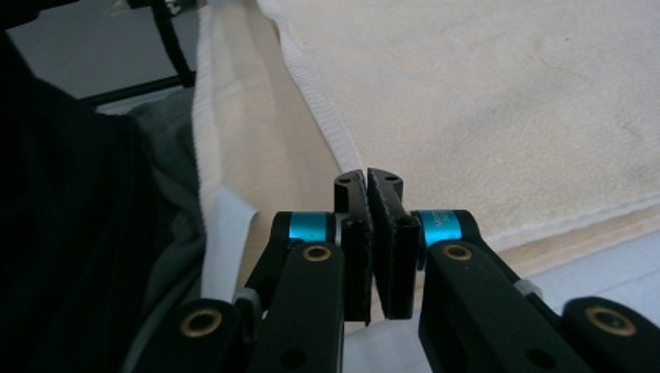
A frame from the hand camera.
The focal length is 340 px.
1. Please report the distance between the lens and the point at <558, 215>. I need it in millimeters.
approx. 164mm
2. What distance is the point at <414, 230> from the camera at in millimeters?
approx. 79mm
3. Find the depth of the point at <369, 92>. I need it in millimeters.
approx. 239mm
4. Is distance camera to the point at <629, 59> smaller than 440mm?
yes
